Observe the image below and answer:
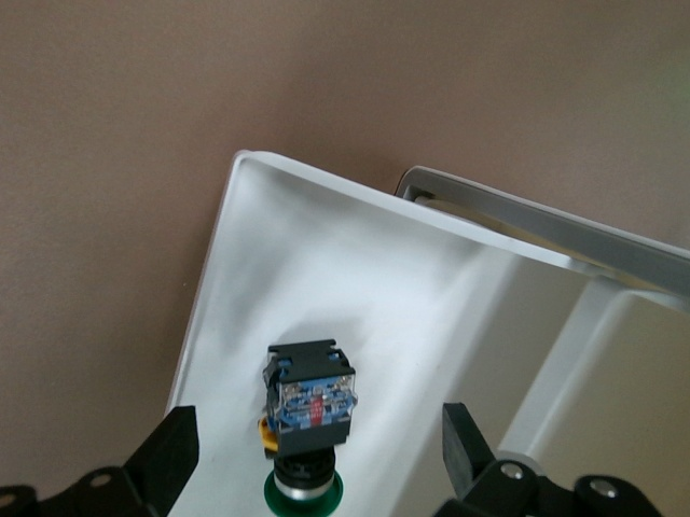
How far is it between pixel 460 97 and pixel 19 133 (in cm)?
23.9

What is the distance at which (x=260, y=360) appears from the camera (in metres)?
0.196

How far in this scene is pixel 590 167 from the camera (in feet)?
1.064

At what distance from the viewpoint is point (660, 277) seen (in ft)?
0.409

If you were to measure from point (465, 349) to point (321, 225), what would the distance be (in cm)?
11.2

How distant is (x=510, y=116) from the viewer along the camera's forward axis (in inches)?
11.08

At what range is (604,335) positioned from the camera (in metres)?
0.148

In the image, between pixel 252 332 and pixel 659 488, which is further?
pixel 252 332

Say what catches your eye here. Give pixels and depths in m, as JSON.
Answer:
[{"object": "drawer", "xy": [271, 248], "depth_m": 0.179}, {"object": "green-capped button", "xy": [311, 404], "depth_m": 0.184}]

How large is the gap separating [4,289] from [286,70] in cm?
18.5

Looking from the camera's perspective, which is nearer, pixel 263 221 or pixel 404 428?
pixel 263 221

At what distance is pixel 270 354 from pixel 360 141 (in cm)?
13.6

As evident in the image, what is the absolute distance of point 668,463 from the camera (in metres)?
0.130

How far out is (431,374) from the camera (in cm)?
23.8

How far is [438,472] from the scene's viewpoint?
0.239 metres

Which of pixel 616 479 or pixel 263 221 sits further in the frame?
pixel 263 221

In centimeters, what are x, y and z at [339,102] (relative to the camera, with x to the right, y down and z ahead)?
(-0.5, -9.0, 23.8)

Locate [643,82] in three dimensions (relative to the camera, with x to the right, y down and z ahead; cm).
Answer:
(22.2, -13.4, 31.1)
